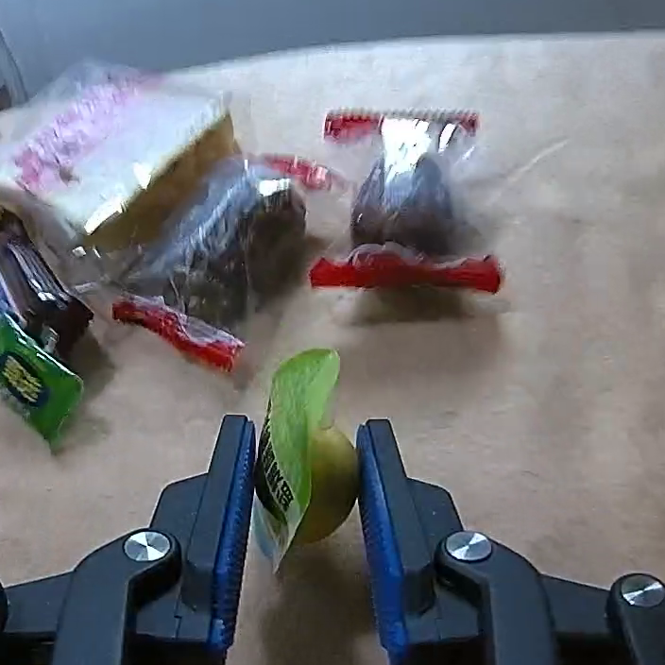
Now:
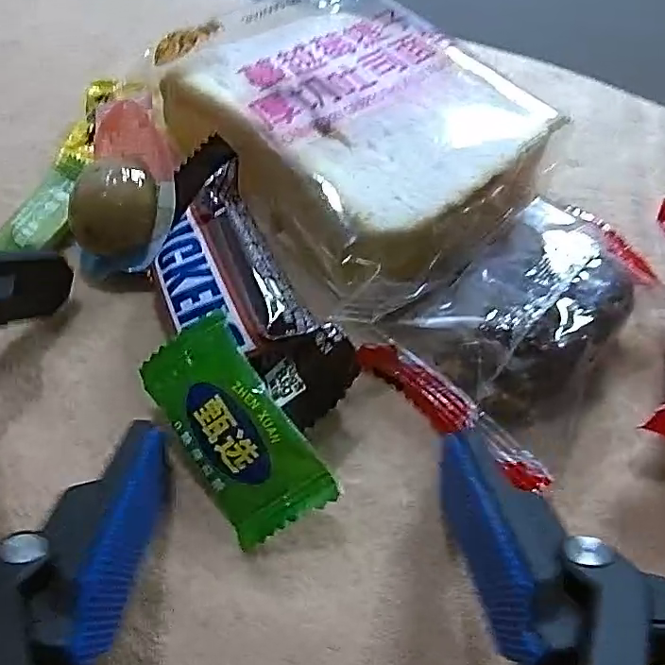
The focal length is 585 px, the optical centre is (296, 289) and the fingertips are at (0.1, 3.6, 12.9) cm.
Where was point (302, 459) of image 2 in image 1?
[63, 378]
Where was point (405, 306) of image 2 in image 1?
[128, 267]
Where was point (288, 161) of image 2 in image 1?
[39, 207]
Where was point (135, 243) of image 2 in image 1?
out of view
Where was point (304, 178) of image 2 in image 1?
[49, 213]
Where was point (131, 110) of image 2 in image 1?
out of view
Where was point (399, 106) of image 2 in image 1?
[111, 140]
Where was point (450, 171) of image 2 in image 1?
[141, 169]
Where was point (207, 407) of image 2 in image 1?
[8, 366]
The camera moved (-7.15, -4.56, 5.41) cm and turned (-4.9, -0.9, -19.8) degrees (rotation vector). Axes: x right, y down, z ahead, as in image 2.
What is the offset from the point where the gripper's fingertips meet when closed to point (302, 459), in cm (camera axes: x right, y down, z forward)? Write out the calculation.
In image 1: (63, 378)
Lens distortion: too large to triangulate
Estimated depth ~ 11.0 cm
Right of the camera = (x - centre x) * depth / focal length = (302 - 296) * 11.0 / 585 = 0.1 cm
Down from the camera = (y - centre y) * depth / focal length = (459 - 289) * 11.0 / 585 = 3.2 cm
Offset = (right, down, depth) - fingertips = (0.1, 3.2, 11.0) - (0.1, 3.6, 12.9) = (0.0, -0.4, -1.9) cm
Between the fingers? yes
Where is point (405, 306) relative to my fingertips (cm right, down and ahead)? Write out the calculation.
In image 1: (128, 267)
Lens distortion: small
Without the rotation = (128, 267) rotated by (4.9, 0.9, 19.8) degrees = (162, 163)
Disparity in x = 162 - 405 = -243 px
Pixels from centre = 162 - 296 = -134 px
Depth = (focal length * move right - pixels from centre * move ahead) / disparity = (585 * (-7.15) - (-134) * 5.41) / (-243) = (-4182.75 - (-724.94)) / (-243) = -3457.81 / (-243) = 14.2 cm
Right of the camera = (x - centre x) * depth / focal length = (405 - 296) * 14.2 / 585 = 2.6 cm
Down from the camera = (y - centre y) * depth / focal length = (306 - 289) * 14.2 / 585 = 0.4 cm
Offset = (right, down, depth) - fingertips = (2.6, 0.4, 14.2) - (0.1, 3.6, 12.9) = (2.5, -3.2, 1.3) cm
Between the fingers? no
